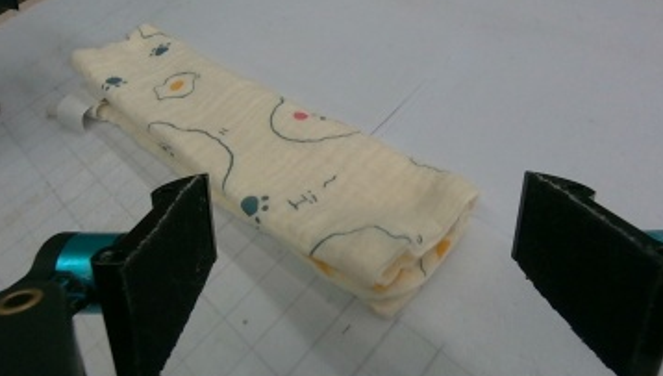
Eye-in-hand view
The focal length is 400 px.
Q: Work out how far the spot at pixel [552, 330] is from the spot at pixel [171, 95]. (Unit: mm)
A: 233 millimetres.
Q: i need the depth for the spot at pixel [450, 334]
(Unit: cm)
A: 15.5 centimetres.
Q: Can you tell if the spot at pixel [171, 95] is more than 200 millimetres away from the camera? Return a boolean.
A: True
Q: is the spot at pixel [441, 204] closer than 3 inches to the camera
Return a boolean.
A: False
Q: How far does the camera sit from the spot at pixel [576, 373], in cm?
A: 14.0 centimetres.
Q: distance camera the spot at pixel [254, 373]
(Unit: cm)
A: 16.0 centimetres.
